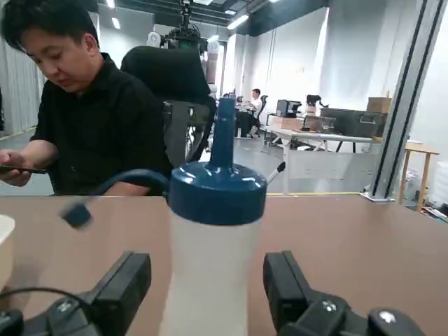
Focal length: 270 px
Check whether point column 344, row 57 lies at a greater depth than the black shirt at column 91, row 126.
Yes.

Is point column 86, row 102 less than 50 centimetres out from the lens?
No.

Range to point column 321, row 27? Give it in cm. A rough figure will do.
499 centimetres.

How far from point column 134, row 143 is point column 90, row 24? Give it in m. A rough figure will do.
0.31 metres.

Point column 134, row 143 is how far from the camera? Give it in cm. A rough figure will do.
77 centimetres.

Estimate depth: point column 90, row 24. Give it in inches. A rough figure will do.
26 inches.

